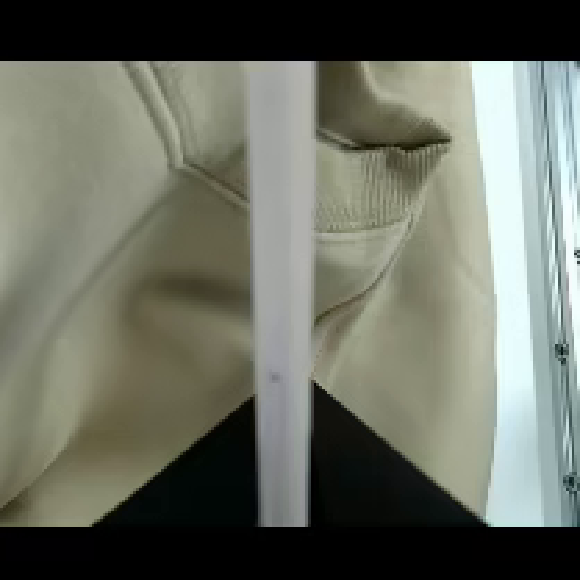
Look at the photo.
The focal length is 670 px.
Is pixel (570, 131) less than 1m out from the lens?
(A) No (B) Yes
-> B
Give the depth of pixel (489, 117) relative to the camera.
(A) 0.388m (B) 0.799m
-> A
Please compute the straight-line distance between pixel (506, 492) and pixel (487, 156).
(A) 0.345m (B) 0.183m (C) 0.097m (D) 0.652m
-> B
